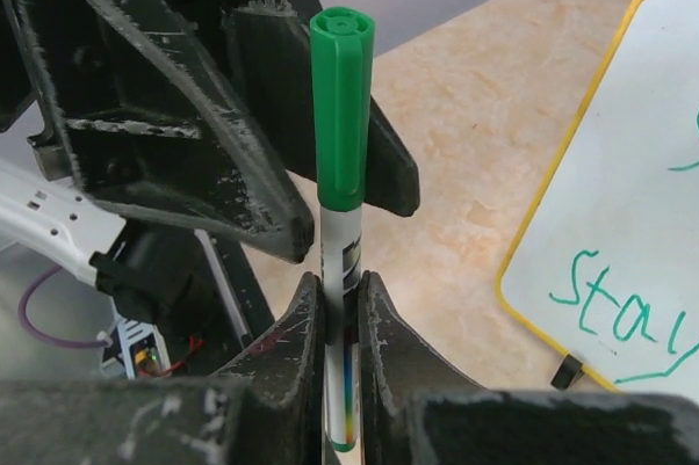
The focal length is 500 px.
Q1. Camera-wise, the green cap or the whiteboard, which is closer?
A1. the green cap

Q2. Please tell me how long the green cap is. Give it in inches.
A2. 1.6 inches

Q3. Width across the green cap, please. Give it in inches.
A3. 0.4 inches

